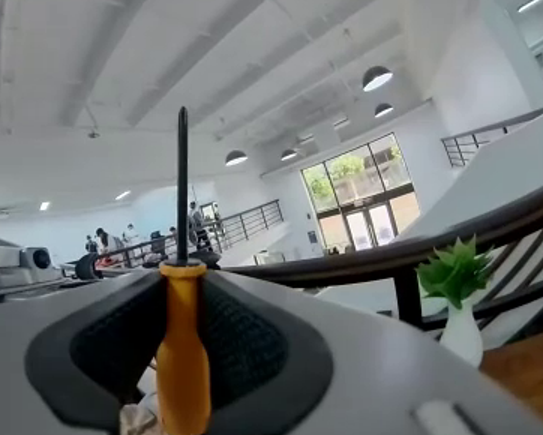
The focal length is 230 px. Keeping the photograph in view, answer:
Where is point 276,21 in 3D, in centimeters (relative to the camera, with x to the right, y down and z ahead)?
(34.0, -311.0, 298.0)

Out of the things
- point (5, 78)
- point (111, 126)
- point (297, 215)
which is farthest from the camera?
point (297, 215)

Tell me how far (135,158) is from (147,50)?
109.15 inches

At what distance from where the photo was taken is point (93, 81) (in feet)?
7.12

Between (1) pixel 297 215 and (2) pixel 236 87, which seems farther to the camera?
(1) pixel 297 215

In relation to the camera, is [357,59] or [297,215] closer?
[357,59]

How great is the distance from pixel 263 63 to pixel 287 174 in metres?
4.08

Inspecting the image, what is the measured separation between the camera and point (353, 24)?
354.7 centimetres

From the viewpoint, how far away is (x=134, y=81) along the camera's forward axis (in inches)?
114.90

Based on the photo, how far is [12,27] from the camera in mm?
679

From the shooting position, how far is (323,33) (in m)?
3.45

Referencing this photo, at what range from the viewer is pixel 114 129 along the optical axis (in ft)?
12.62

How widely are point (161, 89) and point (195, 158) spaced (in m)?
2.49

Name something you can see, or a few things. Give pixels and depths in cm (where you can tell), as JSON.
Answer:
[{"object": "white vase", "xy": [462, 338]}, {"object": "screwdriver", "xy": [185, 363], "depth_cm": 11.3}]

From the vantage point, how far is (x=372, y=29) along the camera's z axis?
3.88 metres

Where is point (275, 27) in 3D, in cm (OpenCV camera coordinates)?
(30.9, -311.2, 311.9)

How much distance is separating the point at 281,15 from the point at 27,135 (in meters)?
5.10

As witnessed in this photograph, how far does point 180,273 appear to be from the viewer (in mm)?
105
